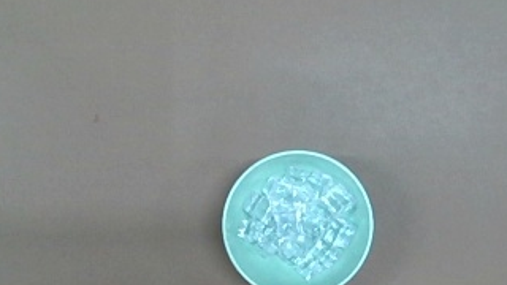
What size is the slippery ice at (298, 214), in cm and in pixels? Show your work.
Physical size ≈ 9.7 cm
Edges: (260, 190), (348, 246)
Size in pixels = √((348 - 260)² + (246 - 190)²) = 104 px
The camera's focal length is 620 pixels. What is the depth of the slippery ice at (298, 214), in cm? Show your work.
Distance from the camera = focal length × physical size / size in pixels = 620 × 9.7 / 104 = 57.8 cm
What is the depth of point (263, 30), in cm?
57.6
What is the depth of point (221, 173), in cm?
59.3
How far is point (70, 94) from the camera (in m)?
0.583
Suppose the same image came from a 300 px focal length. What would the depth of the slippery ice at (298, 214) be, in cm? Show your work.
Distance from the camera = focal length × physical size / size in pixels = 300 × 9.7 / 104 = 28.0 cm
